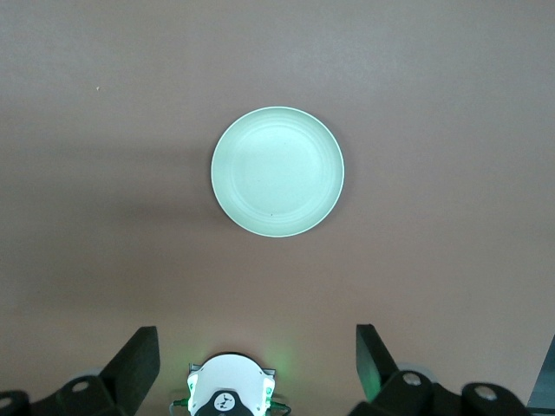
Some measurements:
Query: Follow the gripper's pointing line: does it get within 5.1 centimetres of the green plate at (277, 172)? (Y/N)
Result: N
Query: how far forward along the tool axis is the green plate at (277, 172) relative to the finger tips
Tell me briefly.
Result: Around 43.4 centimetres forward.
